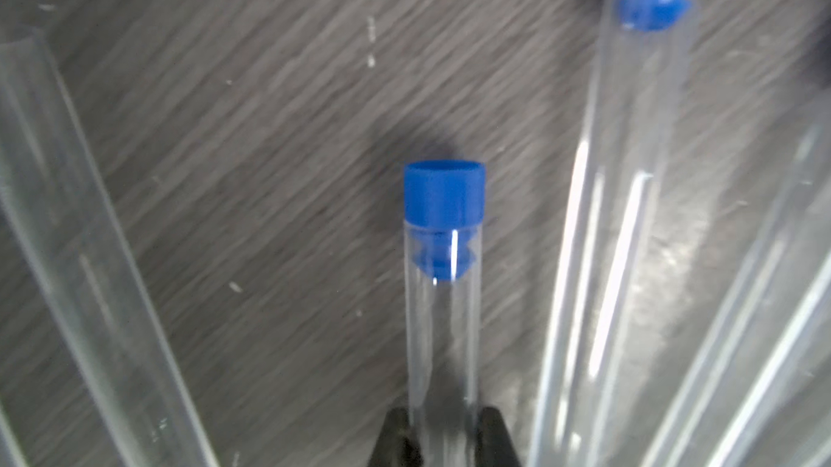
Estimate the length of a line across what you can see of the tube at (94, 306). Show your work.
Physical size ≈ 2.2 cm
Endpoints: (57, 324), (143, 285)
Size in pixels = √((143 - 57)² + (324 - 285)²) = 94 px
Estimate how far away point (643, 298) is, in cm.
9.4
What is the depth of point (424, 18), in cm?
8.1
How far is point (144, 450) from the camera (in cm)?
10.0
